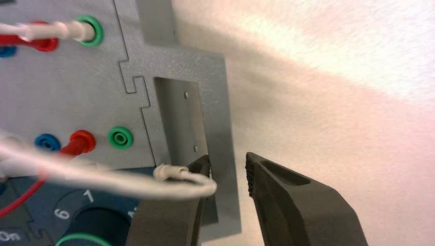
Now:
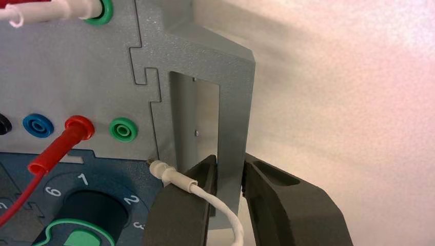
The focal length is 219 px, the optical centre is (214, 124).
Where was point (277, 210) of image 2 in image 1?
on the gripper
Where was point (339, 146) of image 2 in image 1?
hidden
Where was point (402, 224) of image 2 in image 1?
out of view
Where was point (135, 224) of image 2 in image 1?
out of view
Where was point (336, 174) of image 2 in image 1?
hidden
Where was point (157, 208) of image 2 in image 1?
on the gripper
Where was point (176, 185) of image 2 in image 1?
on the gripper
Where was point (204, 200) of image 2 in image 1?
on the gripper
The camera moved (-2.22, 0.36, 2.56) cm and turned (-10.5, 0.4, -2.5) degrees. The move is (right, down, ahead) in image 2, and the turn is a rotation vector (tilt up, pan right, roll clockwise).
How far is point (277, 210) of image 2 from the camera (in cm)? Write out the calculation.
In image 1: it moves with the camera, so can't triangulate
Depth by eye ~ 7.8 cm
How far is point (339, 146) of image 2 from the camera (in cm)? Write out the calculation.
In image 1: hidden, so can't triangulate
Depth by eye ~ 21.3 cm
